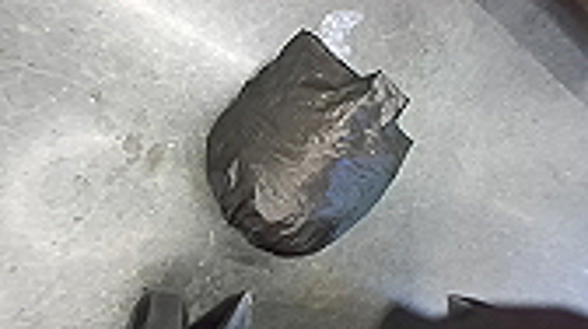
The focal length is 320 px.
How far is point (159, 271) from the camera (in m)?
0.56
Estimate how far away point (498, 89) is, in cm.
92.4
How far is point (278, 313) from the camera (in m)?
0.65
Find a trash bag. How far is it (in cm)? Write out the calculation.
Position in the image: (309, 141)
Edges: (231, 223), (379, 75)
Apparent size = sqrt((379 - 231)**2 + (223 - 75)**2) = 209 px
True size ~ 30.1 cm
Depth = focal length * true size / apparent size = 320 * 30.1 / 209 = 46.1 cm
